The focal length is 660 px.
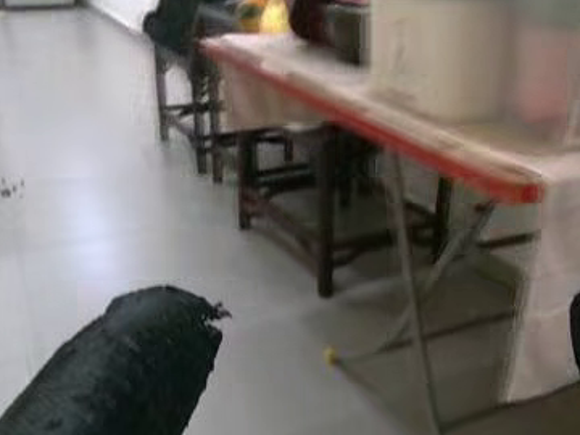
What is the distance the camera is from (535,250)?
1.729 feet

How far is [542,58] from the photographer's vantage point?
52.3 centimetres

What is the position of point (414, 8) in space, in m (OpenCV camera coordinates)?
(0.117, -0.194, 0.616)

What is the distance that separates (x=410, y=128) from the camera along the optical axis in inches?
23.83

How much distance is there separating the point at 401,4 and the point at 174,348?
0.600 meters

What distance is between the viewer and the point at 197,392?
9.9 cm

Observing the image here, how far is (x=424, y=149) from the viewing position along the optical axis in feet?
1.875

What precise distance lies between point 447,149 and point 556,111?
0.315ft

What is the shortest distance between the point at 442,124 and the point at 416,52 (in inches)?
3.02

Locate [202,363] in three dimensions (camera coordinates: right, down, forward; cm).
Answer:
(-1.3, 2.2, 9.9)

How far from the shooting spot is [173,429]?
0.087 metres

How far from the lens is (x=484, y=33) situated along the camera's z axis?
1.842 feet

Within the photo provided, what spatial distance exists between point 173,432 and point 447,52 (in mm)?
562

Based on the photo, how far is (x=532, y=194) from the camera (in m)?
0.502

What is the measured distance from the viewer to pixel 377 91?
0.704 metres

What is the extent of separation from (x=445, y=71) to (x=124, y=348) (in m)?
0.571

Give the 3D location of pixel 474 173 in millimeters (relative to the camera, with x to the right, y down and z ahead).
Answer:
(148, -35, 520)
